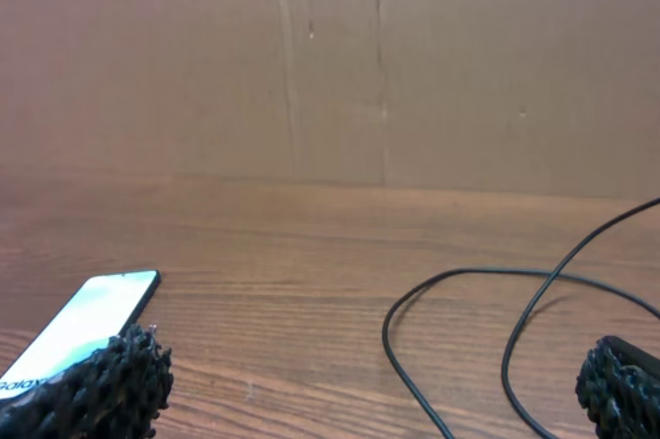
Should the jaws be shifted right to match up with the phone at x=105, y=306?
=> Nope.
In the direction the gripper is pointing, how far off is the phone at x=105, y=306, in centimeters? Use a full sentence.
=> Counting only the direction the gripper points, the phone at x=105, y=306 is ahead of the jaw tips by 25.3 centimeters.
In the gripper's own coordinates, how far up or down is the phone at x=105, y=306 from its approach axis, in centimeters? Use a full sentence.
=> The gripper's vertical error to the phone at x=105, y=306, expressed in its own frame, is 19.0 centimeters down.
